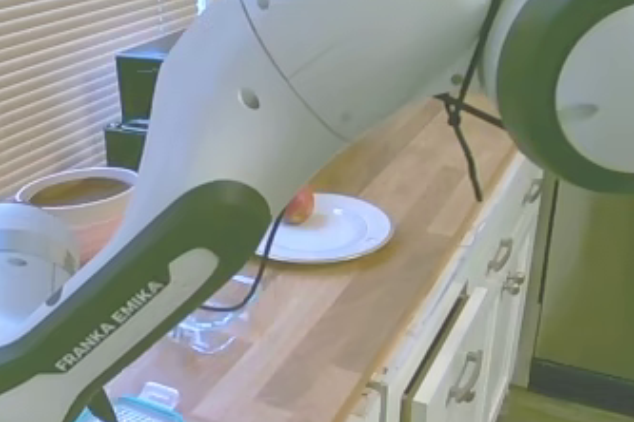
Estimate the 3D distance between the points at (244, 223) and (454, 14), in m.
0.143
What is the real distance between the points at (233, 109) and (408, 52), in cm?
8.9
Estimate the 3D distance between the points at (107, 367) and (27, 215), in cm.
13.8
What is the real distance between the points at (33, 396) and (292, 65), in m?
0.237
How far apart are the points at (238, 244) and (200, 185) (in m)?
0.039
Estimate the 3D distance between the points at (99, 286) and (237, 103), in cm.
12.0
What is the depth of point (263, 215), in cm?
40.6
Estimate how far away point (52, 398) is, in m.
0.443
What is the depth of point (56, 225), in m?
0.530
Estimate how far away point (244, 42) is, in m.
0.378
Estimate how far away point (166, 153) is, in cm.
39.6
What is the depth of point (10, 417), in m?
0.441
